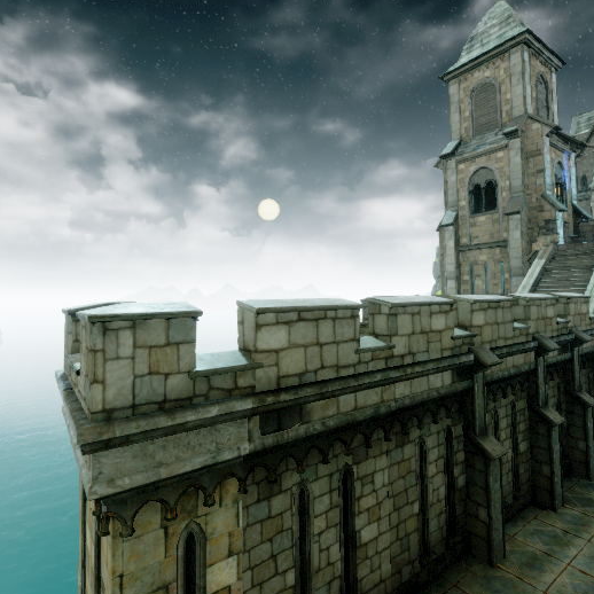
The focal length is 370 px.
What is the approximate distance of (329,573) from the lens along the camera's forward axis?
256 inches

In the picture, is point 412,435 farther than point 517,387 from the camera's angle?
No

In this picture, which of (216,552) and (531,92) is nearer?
(216,552)

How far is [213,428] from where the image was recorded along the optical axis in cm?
505

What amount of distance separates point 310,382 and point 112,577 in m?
3.45

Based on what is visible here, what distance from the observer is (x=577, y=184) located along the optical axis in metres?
46.2

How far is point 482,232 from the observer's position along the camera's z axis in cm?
2364

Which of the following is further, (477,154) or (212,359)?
(477,154)

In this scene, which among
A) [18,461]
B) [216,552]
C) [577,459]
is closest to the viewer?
[216,552]

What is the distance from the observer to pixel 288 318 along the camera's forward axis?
5755 mm

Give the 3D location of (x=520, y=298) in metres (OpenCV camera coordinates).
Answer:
(6.52, 0.04, 10.87)

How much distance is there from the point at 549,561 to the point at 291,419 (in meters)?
7.77

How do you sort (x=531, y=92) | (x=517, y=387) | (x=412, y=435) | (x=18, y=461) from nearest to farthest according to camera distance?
(x=412, y=435) → (x=517, y=387) → (x=531, y=92) → (x=18, y=461)

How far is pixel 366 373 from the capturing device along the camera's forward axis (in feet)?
21.8

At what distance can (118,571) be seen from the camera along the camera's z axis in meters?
4.57

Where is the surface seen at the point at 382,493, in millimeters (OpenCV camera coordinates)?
(1642, 3801, 7322)

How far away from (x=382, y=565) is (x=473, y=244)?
834 inches

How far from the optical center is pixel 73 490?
186ft

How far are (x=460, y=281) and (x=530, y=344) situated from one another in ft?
50.1

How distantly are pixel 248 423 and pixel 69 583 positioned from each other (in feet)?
196

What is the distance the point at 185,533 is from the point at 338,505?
279cm

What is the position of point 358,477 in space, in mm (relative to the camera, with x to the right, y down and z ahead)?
(1119, 3323, 6952)

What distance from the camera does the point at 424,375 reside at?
25.1 feet
